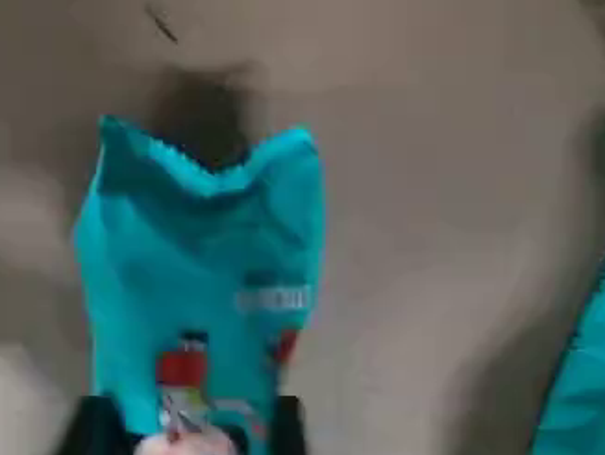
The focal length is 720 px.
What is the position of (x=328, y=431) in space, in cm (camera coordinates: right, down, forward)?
(0.6, 5.5, 19.8)

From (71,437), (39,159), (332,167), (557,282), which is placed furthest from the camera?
(557,282)

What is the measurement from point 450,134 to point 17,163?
0.114 metres

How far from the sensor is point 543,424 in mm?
222

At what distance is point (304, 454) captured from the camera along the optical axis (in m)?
0.126

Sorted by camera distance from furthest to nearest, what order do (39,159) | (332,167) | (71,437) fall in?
(332,167)
(39,159)
(71,437)

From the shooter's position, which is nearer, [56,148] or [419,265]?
[56,148]

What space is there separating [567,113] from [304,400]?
0.112 m

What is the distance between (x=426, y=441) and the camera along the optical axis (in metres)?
0.213

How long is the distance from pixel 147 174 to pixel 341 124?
0.066 m

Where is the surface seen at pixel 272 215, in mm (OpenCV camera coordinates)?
(-6, -3, 141)

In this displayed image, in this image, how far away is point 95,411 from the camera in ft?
0.446

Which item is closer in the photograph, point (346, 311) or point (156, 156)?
point (156, 156)

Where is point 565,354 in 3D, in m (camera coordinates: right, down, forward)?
(0.079, 0.038, 0.230)

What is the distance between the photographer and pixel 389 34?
186mm

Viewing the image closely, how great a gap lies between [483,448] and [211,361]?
0.120m

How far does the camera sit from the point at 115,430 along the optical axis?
13.2cm

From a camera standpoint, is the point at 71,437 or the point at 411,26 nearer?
the point at 71,437

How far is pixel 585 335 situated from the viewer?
0.227 m

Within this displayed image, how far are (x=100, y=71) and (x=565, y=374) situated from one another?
162 mm

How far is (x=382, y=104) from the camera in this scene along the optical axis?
0.617 ft

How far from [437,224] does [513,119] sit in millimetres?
38

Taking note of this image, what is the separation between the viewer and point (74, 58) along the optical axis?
6.01 inches
